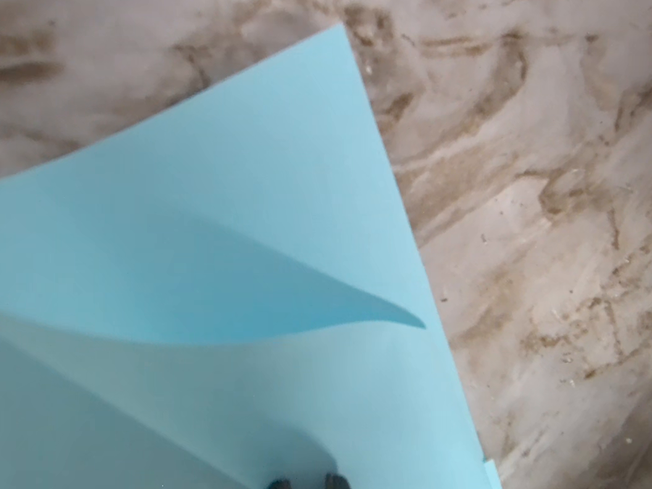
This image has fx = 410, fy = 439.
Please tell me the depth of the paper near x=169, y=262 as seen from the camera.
Estimated at 8.0 cm.
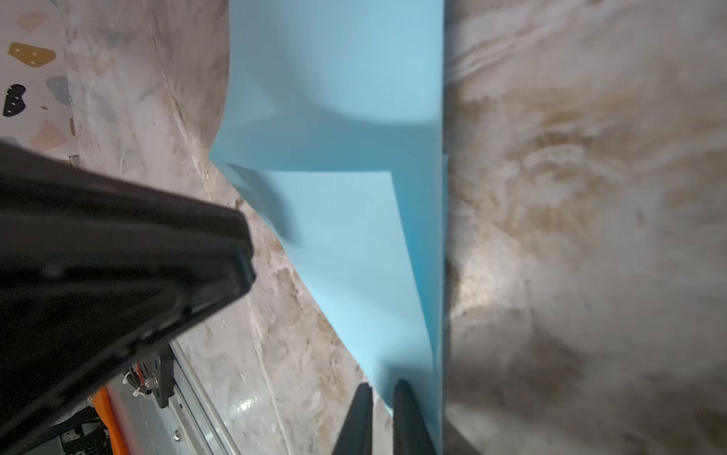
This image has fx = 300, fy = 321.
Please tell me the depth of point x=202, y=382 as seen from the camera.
Estimated at 23.3 cm.
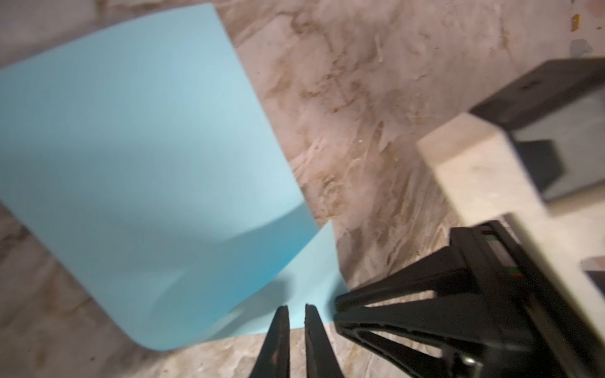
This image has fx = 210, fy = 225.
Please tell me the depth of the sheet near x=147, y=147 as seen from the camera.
Estimated at 9.1 cm.
